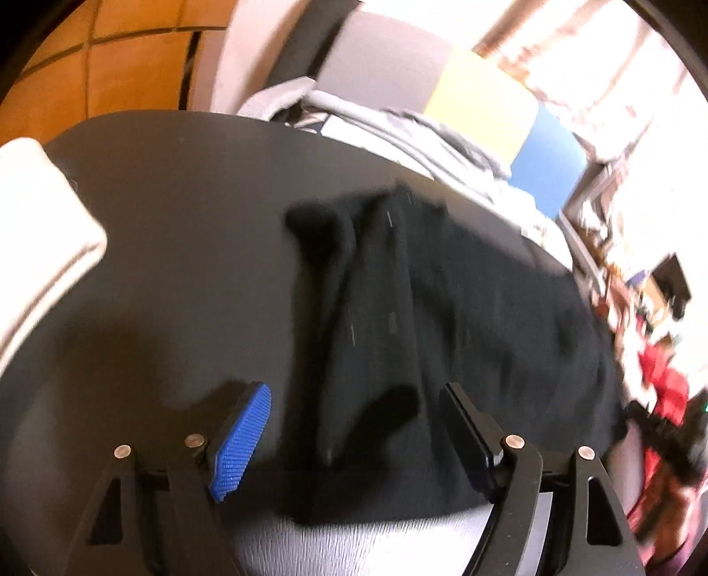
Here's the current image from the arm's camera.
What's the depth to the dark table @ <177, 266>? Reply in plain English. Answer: The dark table @ <177, 266> sits 15 centimeters from the camera.
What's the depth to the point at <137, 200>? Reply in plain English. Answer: The point at <137, 200> sits 16 centimeters from the camera.
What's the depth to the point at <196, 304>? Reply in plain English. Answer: The point at <196, 304> sits 14 centimeters from the camera.
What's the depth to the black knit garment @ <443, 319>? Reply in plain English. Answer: The black knit garment @ <443, 319> sits 18 centimeters from the camera.
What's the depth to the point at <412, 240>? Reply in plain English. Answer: The point at <412, 240> sits 20 centimeters from the camera.
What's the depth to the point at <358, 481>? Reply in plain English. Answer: The point at <358, 481> sits 11 centimeters from the camera.
